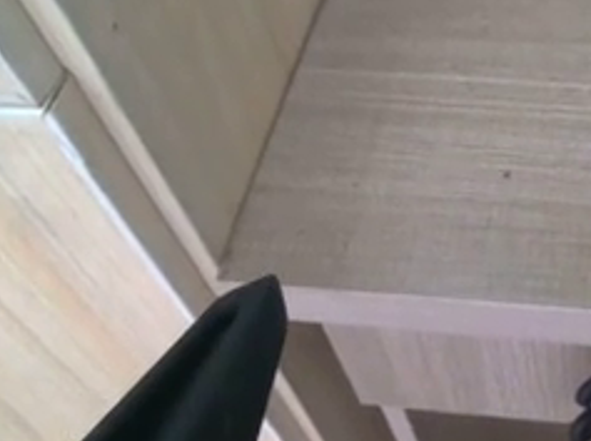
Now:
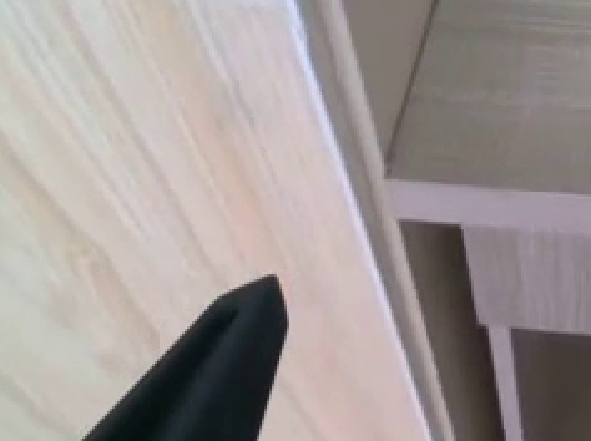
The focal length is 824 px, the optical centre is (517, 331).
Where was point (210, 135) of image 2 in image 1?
[17, 246]
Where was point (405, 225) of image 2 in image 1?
hidden
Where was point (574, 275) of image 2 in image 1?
[443, 361]
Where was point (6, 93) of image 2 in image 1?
out of view
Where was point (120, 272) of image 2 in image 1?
out of view
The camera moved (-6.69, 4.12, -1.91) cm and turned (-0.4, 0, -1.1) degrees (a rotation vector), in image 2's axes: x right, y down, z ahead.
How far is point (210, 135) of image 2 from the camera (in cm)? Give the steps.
In image 1: (17, 246)
Lens distortion: small
Corrected for the turn = (17, 246) rotated by (0.4, 0, 1.1) degrees = (18, 231)
Parallax in x = 18 − 210 = -192 px
Pixels from centre = 18 − 517 = -499 px
Depth = (focal length × move right − pixels from centre × move ahead) / parallax = (824 × (-6.69) − (-499) × (-1.91)) / (-192) = (-5512.56 − 953.09) / (-192) = -6465.65 / (-192) = 33.7 cm
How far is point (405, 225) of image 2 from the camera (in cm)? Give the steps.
In image 1: hidden, so can't triangulate
Depth by eye ≈ 40.7 cm
